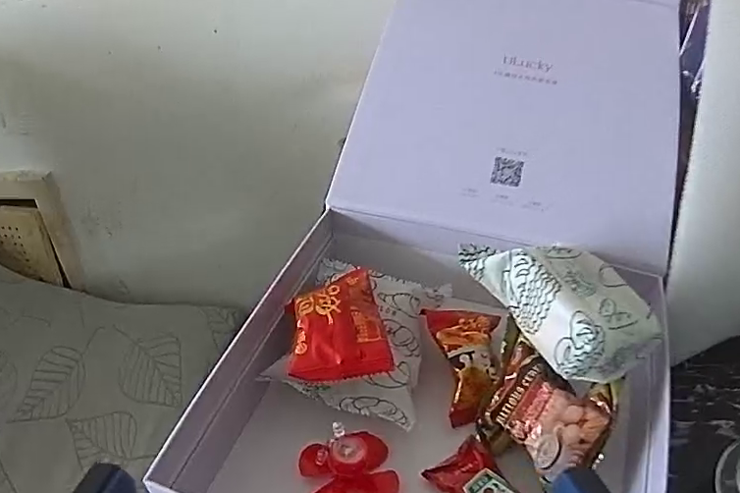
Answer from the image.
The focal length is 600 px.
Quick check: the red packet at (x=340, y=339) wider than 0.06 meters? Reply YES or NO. NO
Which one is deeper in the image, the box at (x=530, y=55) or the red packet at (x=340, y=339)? the box
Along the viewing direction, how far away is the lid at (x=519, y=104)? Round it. 0.38 meters
